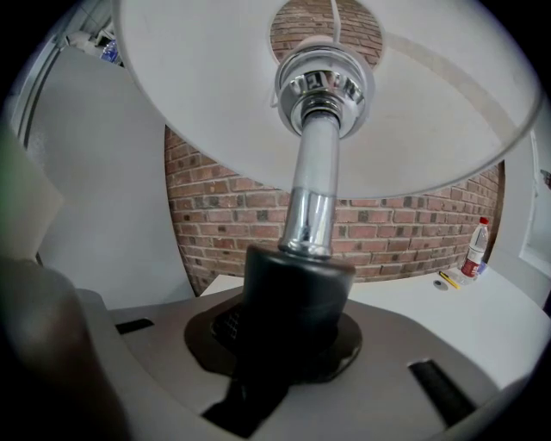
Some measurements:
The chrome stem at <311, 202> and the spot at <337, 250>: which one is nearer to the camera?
chrome stem at <311, 202>
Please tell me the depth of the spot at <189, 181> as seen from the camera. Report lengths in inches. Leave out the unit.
18.9
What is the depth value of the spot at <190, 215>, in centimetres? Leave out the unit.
52.3
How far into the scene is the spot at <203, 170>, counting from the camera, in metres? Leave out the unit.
0.458
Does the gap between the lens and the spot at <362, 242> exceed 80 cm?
No
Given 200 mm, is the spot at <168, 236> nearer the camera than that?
No
